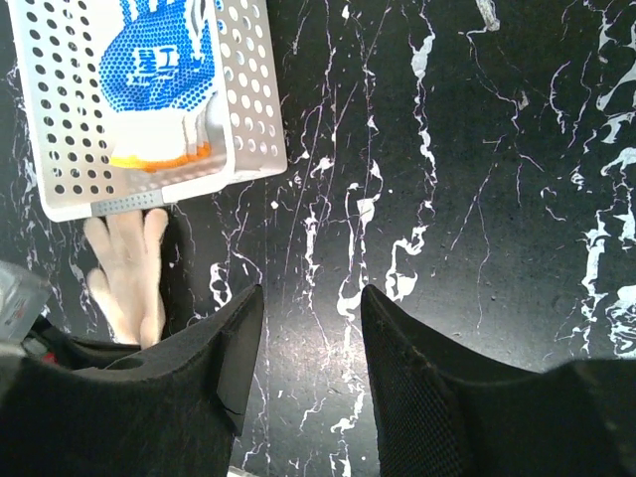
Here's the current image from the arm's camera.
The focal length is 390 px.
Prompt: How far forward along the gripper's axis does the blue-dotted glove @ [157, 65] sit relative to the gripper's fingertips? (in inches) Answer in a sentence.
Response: Moving straight along its axis, the tool tip reaches the level of the blue-dotted glove @ [157, 65] after 9.7 in.

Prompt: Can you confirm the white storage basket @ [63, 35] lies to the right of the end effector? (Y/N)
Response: N

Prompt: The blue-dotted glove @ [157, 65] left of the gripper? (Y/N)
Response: Y

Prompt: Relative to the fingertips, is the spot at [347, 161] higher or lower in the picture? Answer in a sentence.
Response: The spot at [347, 161] is higher in the picture.

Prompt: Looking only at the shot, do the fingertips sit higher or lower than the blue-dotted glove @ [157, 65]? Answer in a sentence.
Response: In the shot, the fingertips appear lower than the blue-dotted glove @ [157, 65].

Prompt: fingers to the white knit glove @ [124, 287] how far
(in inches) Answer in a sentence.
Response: The white knit glove @ [124, 287] lies roughly 12.8 in from the fingertips.

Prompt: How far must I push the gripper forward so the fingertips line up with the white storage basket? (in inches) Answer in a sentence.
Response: Only counting the approach direction, the white storage basket is forward of the fingertip plane by 11.4 in.

